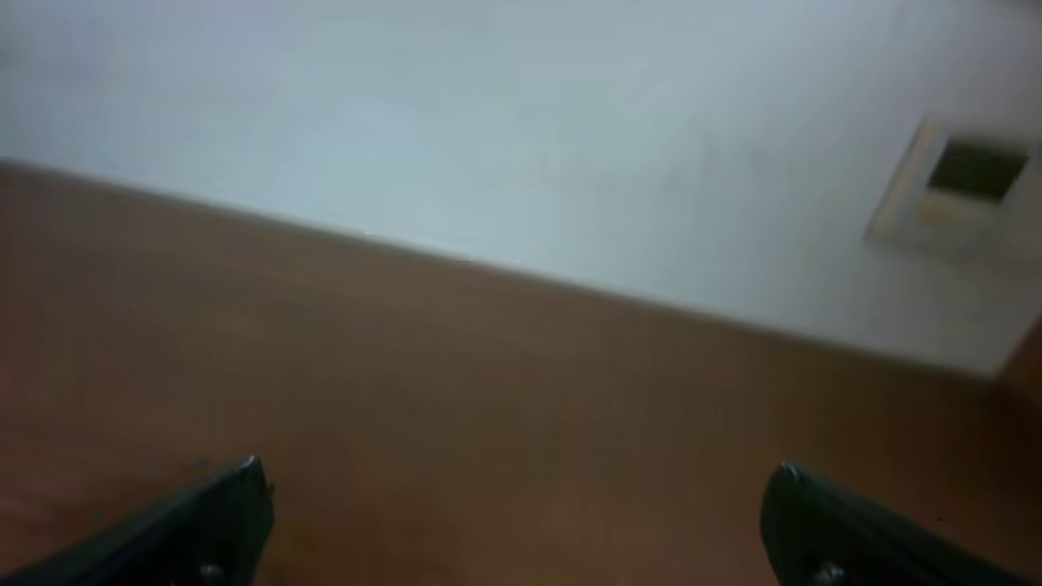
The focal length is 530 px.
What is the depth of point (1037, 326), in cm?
61.9
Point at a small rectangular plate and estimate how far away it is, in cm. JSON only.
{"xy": [961, 170], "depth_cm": 55.8}
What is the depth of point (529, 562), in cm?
29.8
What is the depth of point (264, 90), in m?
0.597
